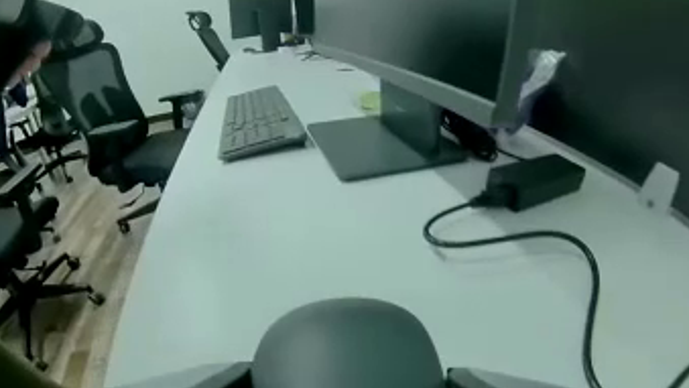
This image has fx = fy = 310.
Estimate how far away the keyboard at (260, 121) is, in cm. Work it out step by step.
Actual size ~ 12.5 cm
Endpoints: (224, 129), (294, 114)
Size in the image = sqrt((294 - 224)**2 + (129 - 114)**2) = 72 px
Distance = focal length * actual size / size in the image = 310 * 12.5 / 72 = 53.8 cm
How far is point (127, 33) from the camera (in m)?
2.685
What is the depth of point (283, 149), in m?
0.458
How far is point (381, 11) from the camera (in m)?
0.289
